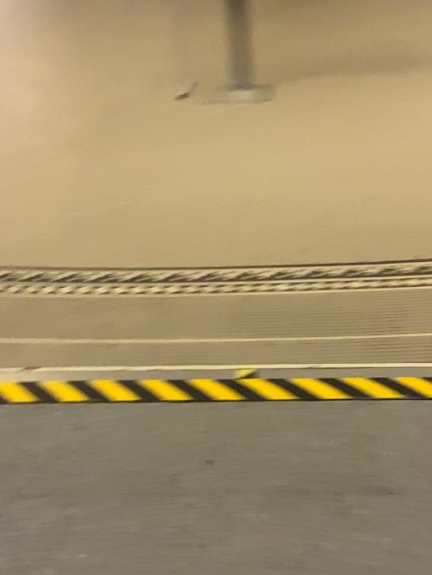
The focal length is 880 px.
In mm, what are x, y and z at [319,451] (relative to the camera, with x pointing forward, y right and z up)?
(2148, 250, -397)

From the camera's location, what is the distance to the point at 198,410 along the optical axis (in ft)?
7.69

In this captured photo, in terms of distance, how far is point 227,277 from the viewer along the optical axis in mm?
3043

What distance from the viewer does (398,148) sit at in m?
4.17

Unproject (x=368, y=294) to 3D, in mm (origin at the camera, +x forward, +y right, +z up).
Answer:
(2858, 497, -20)

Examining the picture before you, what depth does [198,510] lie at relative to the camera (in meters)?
1.99

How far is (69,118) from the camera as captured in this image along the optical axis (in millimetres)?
4917

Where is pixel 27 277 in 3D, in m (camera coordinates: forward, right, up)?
(3.15, -0.67, 0.04)

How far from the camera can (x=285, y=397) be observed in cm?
236

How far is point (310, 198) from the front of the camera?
12.0ft

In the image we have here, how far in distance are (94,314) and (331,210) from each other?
114cm

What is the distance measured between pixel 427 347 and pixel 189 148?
7.07ft

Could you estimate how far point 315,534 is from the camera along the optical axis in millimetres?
1888

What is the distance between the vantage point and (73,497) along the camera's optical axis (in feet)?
6.78
